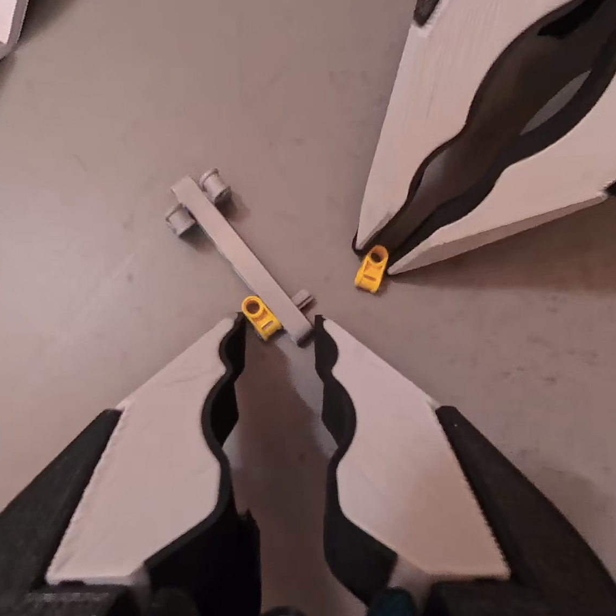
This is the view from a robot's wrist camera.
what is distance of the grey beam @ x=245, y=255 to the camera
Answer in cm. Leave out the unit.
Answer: 15.5
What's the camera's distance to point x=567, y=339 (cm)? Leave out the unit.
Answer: 16.4
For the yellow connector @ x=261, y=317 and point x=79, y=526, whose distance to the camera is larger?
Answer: yellow connector @ x=261, y=317
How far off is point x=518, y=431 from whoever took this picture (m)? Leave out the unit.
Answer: 0.156
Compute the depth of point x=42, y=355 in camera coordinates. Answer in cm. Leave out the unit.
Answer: 14.7
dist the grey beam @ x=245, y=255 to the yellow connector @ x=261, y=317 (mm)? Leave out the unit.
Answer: 22
